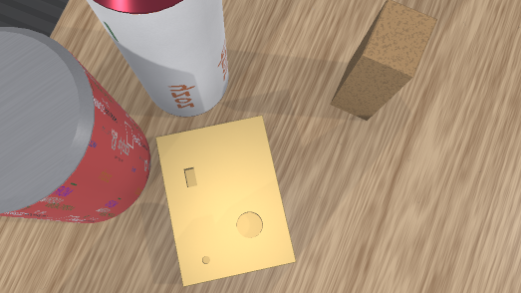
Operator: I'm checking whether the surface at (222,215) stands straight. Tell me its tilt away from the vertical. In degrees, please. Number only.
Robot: 90
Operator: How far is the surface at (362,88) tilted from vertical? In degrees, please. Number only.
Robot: 0
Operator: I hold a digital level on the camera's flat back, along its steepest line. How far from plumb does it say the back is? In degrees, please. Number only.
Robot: 78
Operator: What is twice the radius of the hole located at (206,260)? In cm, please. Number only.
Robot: 0.4
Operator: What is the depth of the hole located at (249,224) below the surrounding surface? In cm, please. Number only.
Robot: 0.7
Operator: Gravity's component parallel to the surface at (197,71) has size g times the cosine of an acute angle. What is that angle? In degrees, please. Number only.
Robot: 0
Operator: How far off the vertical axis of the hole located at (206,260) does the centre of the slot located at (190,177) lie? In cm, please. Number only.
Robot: 4.8
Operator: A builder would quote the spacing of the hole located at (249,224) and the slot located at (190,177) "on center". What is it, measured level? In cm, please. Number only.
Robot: 4.4
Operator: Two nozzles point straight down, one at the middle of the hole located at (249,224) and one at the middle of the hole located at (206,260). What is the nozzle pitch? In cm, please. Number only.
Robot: 3.2
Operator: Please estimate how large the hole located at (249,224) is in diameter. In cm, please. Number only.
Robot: 1.5
